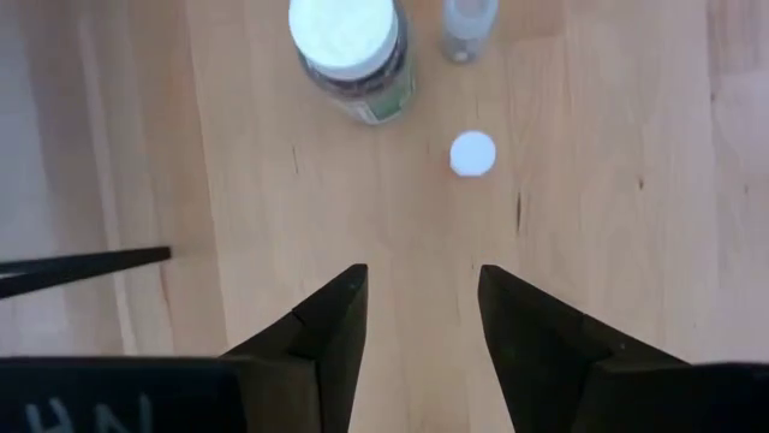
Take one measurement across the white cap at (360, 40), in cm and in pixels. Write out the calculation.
Real size ≈ 4.8 cm
Edges: (294, 40), (397, 40)
Size in pixels = 397 - 294 = 103 px
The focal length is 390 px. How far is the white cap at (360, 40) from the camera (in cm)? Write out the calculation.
Depth = focal length · real size / size in pixels = 390 · 4.8 / 103 = 18.2 cm
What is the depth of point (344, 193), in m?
0.30
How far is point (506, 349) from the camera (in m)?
0.09
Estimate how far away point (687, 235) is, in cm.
28.0
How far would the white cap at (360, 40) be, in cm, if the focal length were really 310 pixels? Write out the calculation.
Depth = focal length · real size / size in pixels = 310 · 4.8 / 103 = 14.4 cm
